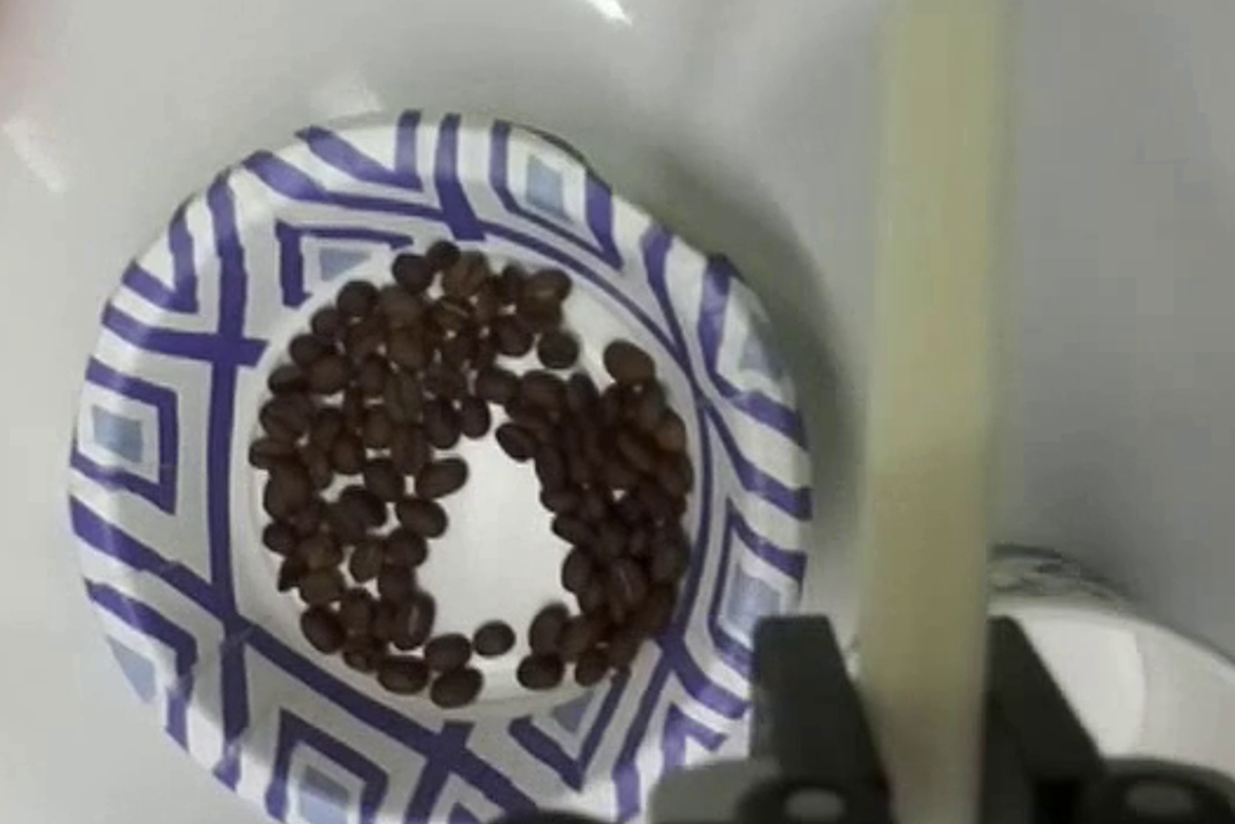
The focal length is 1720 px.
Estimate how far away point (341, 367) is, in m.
0.372
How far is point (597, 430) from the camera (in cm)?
36.5
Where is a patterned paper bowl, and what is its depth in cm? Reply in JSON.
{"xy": [358, 764], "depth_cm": 37.2}
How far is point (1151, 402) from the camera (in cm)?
34.9
